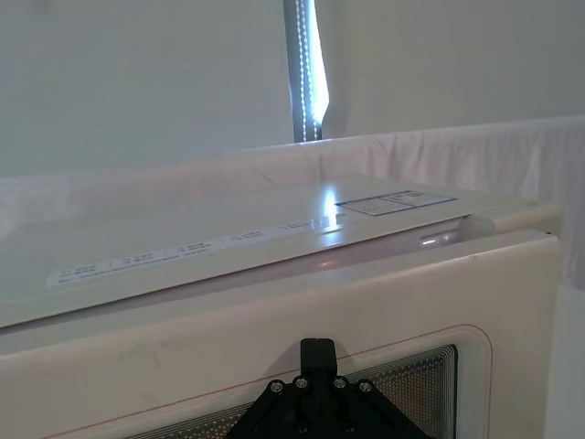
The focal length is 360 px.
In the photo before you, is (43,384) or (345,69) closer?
(43,384)

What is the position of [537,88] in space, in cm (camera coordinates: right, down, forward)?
(63.6, -34.3, 94.2)

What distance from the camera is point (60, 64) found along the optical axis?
24.41 inches

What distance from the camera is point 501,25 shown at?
33.99 inches

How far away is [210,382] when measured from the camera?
170 millimetres

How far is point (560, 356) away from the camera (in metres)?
0.484

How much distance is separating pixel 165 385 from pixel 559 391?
469mm

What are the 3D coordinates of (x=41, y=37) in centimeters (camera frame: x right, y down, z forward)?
(-42.6, -30.4, 60.2)

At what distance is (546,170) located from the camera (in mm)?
781

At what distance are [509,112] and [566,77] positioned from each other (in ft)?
0.627

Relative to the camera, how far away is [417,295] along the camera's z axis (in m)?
0.187

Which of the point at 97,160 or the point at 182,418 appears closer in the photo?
the point at 182,418

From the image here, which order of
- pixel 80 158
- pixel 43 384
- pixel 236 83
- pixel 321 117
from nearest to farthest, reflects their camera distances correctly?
pixel 43 384 < pixel 80 158 < pixel 236 83 < pixel 321 117

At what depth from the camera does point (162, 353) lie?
0.164m

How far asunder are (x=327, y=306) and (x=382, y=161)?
468 millimetres

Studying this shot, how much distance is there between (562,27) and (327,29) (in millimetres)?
627

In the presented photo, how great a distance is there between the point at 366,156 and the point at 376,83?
0.320 metres

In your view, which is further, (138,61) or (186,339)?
(138,61)

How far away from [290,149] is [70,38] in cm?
43.7

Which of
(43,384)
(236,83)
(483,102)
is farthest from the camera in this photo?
(483,102)

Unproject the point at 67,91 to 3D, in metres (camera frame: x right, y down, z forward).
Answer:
(-0.402, -0.225, 0.632)

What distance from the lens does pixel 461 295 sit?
0.195 m

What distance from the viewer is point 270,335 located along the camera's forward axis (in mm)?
173
